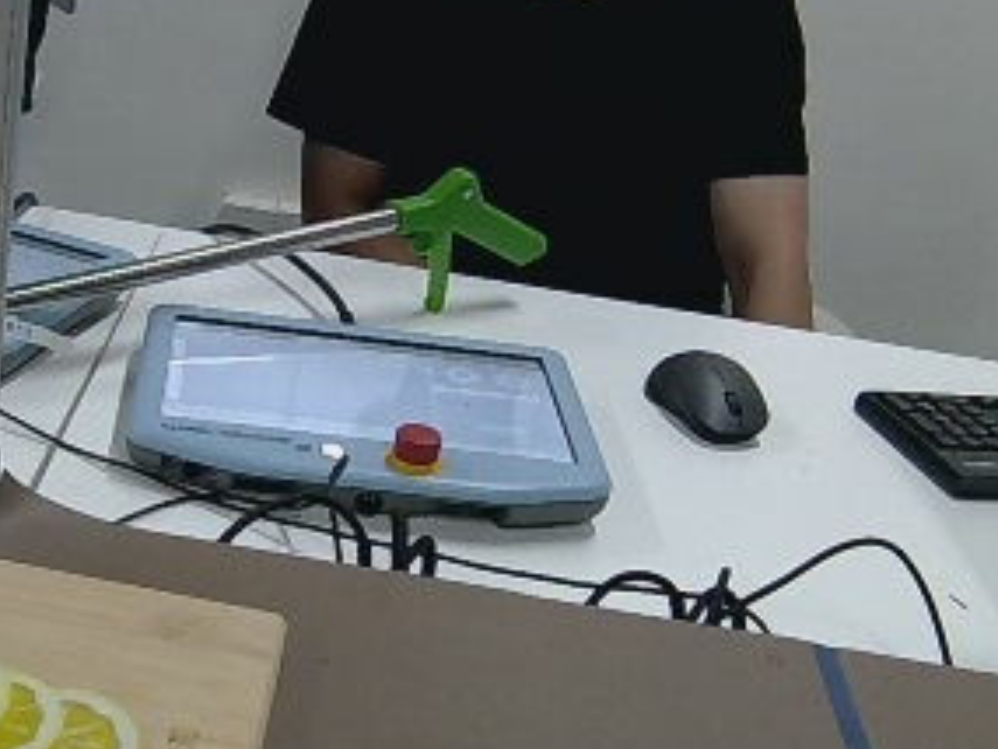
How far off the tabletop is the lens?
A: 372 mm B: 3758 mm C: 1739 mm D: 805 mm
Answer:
A
